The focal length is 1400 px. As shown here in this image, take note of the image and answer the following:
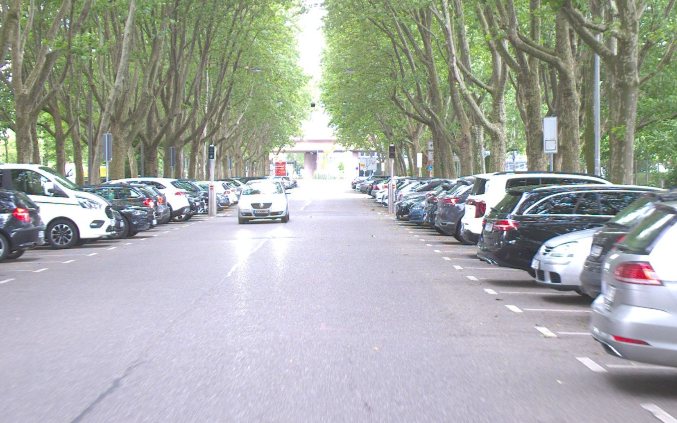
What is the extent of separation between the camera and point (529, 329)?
14269mm

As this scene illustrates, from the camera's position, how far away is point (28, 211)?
26603mm

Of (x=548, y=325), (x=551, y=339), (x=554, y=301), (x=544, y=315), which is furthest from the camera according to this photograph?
(x=554, y=301)

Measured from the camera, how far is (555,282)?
17703 mm

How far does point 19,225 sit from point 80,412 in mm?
18186

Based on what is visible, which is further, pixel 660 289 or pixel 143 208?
pixel 143 208

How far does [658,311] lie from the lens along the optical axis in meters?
9.52

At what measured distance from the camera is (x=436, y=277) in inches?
851

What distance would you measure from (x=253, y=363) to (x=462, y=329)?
3432mm

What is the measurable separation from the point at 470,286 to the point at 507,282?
37.8 inches

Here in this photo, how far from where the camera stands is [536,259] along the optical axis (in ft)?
64.3

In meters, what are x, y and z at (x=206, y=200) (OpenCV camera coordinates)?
(-4.86, -0.38, 51.87)

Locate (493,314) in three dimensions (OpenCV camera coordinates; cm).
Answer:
(173, 115, 1568)

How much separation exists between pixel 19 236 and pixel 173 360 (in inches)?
626

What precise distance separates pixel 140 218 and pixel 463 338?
24352 millimetres

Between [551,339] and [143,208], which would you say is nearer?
[551,339]

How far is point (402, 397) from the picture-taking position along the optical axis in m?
9.73

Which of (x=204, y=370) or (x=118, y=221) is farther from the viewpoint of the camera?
(x=118, y=221)

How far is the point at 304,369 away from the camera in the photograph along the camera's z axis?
11.0m

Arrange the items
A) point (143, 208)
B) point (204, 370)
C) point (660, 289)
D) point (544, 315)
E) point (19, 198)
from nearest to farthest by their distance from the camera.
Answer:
point (660, 289) → point (204, 370) → point (544, 315) → point (19, 198) → point (143, 208)

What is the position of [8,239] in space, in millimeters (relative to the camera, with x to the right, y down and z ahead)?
(-5380, 458, 22978)

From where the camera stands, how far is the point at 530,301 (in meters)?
17.7

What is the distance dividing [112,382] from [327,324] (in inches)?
173
